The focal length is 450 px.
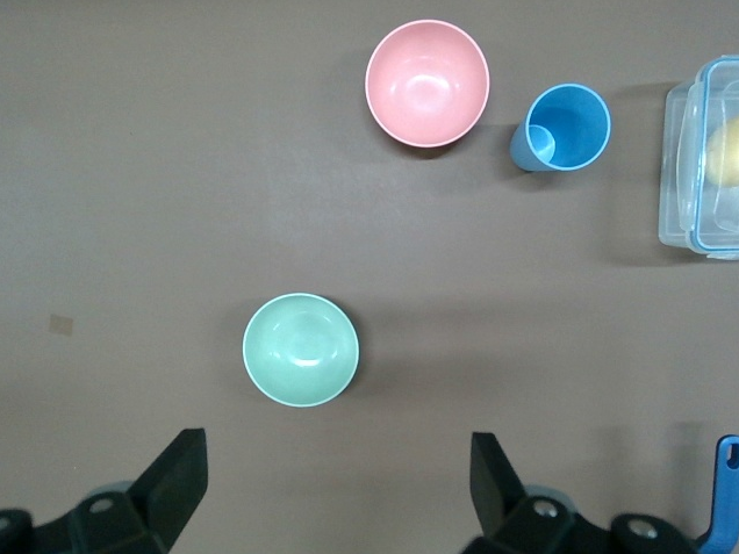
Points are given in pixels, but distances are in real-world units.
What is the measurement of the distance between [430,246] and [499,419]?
9.48 inches

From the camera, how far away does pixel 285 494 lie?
1.950 ft

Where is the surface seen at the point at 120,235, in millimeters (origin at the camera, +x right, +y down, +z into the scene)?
(-315, -53, 568)

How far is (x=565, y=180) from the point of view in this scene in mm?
549

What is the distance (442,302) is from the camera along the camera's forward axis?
1.857 feet

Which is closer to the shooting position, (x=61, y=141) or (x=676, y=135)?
(x=676, y=135)

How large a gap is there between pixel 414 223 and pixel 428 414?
24.5cm

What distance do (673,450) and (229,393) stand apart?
0.581 m

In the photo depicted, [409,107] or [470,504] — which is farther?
[470,504]

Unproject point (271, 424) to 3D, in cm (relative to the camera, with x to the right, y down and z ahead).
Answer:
(-12.8, 19.3, 58.8)

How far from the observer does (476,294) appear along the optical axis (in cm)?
56.4

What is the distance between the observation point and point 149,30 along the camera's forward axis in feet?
1.785

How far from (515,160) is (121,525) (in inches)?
21.00

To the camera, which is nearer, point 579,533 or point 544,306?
point 579,533

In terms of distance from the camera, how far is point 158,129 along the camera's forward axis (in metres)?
0.554

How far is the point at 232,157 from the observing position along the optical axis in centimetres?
55.6

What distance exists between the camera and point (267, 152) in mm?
554

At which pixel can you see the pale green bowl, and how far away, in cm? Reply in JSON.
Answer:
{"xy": [300, 350], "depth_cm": 57.4}
